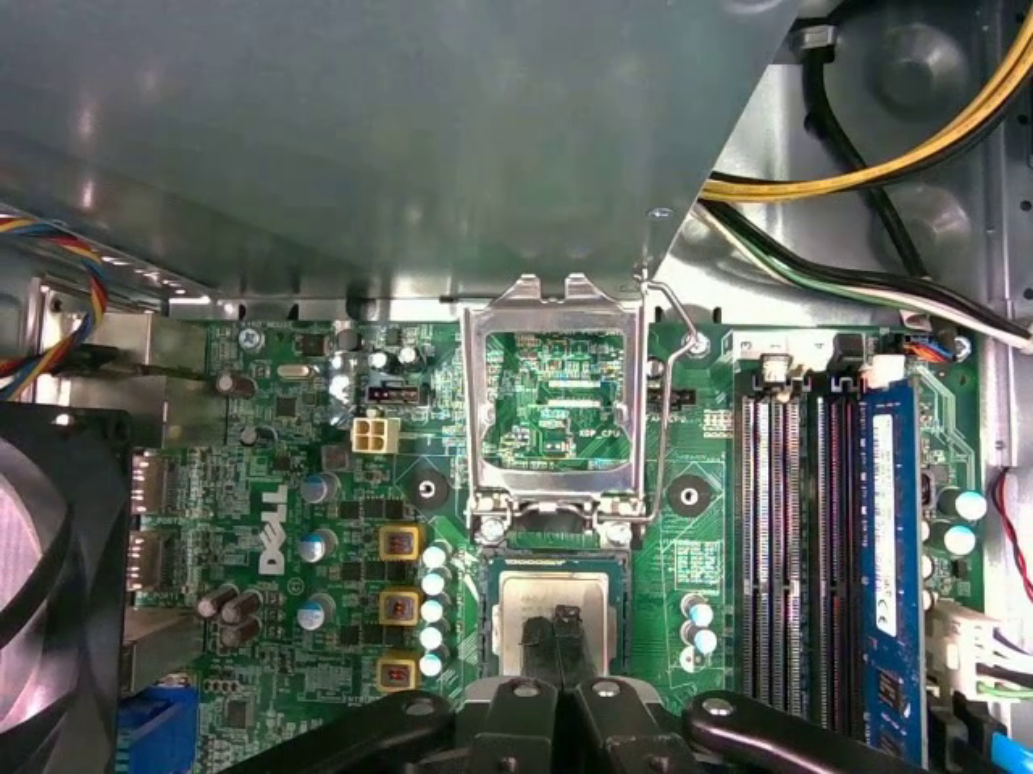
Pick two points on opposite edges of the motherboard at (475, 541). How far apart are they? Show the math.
True size ≈ 23.2 cm
Edges: (155, 547), (979, 534)
Apparent size = √((979 − 155)² + (547 − 534)²) = 824 px
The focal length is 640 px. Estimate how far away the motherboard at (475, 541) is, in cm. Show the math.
Depth = focal length × true size ÷ apparent size = 640 × 23.2 ÷ 824 = 18.0 cm
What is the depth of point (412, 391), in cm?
18.4
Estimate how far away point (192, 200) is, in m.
0.12
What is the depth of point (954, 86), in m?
0.20
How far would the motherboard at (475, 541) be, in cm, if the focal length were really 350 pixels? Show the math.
Depth = focal length × true size ÷ apparent size = 350 × 23.2 ÷ 824 = 9.9 cm
